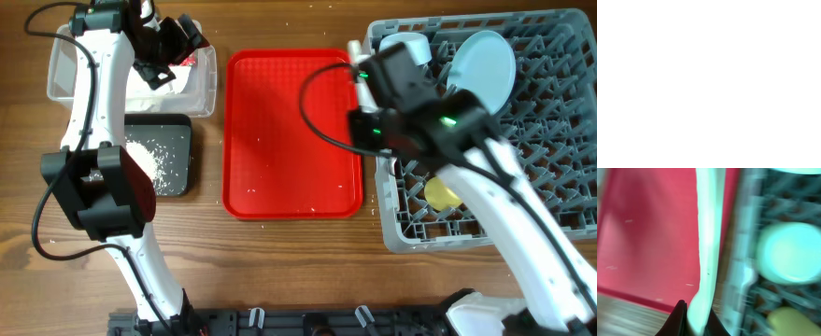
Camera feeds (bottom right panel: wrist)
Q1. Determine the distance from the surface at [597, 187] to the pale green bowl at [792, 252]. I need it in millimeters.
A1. ~457 mm

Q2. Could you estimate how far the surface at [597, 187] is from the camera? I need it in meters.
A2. ~0.353 m

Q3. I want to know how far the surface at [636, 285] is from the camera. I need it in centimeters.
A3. ~34.1 cm

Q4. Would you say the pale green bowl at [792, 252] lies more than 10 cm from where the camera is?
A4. yes

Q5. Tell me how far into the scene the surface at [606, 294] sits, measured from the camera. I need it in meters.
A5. ~0.339 m

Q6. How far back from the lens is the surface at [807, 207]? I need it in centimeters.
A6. ~33.8 cm

